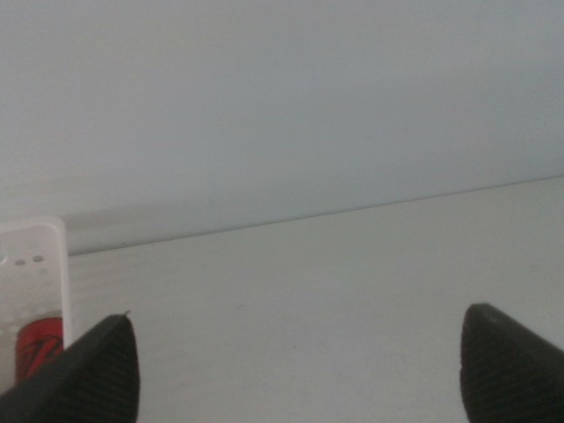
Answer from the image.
Query: What distance is point [86, 293] from the camera at? Roughly is fine.
Result: 0.60 metres, roughly.
Query: Point [538, 257] is how far from the camera? Roughly is fine.
Result: That's 0.63 metres.
Query: I want to know how far point [142, 135] is from the camera. Roughly is fine.
Result: It's 0.54 metres away.
Query: How far away from the viewer does point [45, 232] sit? Roughly is fine.
Result: Its depth is about 0.46 metres.
